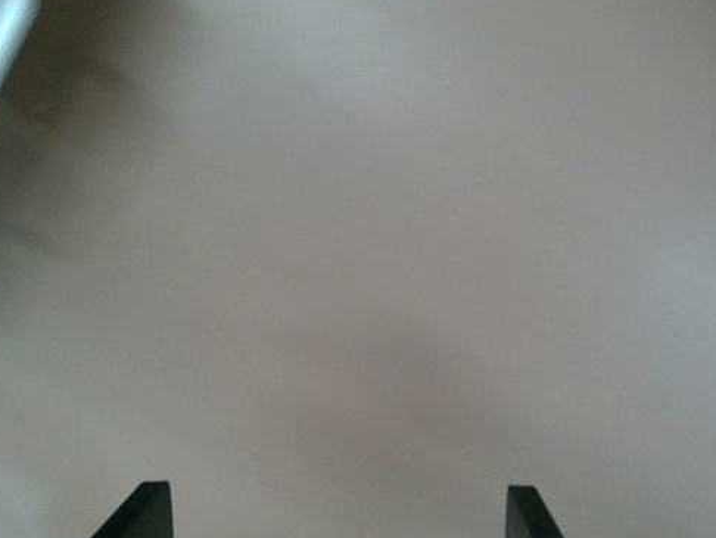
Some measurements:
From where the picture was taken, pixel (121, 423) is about 0.567 m away.
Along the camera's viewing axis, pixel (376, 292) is 0.528 m out.
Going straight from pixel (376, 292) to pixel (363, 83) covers 0.185 m.
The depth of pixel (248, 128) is 0.512 m.
